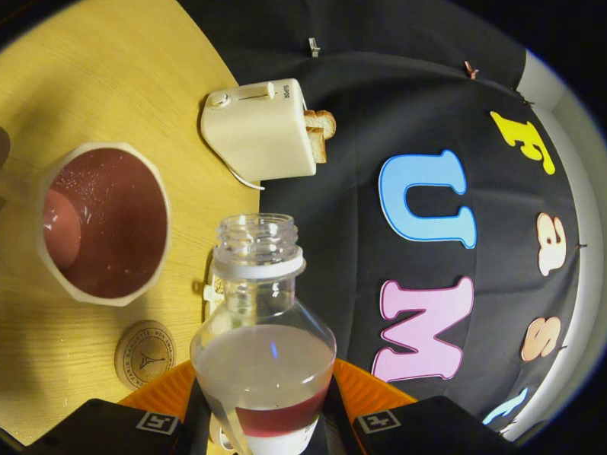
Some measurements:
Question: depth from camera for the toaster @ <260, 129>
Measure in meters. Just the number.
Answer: 0.328

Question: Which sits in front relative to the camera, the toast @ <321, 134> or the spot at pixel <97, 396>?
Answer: spot at pixel <97, 396>

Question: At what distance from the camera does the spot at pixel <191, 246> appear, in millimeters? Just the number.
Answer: 303

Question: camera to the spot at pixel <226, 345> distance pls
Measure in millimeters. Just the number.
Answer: 79

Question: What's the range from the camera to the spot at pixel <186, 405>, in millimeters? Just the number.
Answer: 66

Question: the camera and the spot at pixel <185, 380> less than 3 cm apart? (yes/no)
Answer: No.

